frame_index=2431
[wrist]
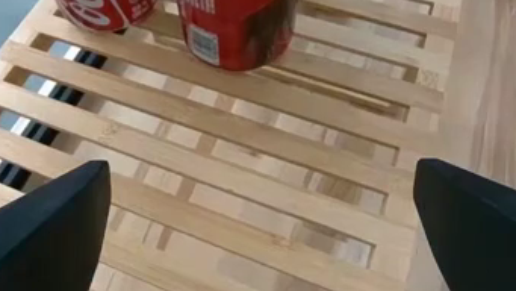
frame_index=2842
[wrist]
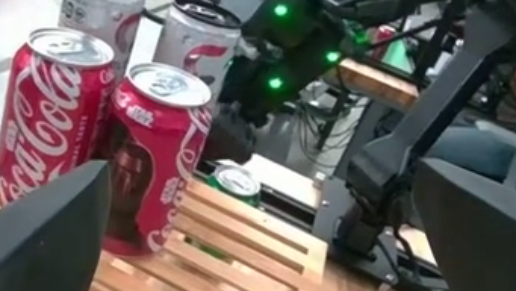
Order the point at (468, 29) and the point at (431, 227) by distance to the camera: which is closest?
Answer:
It's the point at (431, 227).
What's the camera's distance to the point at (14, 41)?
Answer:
The camera is 276.4 cm from the point at (14, 41).
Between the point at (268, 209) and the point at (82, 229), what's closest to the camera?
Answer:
The point at (82, 229) is nearer.
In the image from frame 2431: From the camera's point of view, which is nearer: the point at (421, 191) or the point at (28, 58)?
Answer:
The point at (421, 191) is nearer.
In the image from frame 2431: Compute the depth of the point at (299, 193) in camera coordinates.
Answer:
25.0 cm or so.
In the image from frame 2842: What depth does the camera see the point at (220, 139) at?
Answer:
45.7 cm or so.
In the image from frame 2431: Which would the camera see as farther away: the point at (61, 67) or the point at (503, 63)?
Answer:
The point at (503, 63), I'd say.
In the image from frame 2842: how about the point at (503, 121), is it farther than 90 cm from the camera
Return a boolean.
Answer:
True
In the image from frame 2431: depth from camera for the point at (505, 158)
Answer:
45.1 cm or so.
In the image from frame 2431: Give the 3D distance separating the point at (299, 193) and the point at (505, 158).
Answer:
Around 28.3 cm.
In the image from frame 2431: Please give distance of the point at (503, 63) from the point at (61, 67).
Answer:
The distance is about 42.4 cm.
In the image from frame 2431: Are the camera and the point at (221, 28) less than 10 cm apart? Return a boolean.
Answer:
False
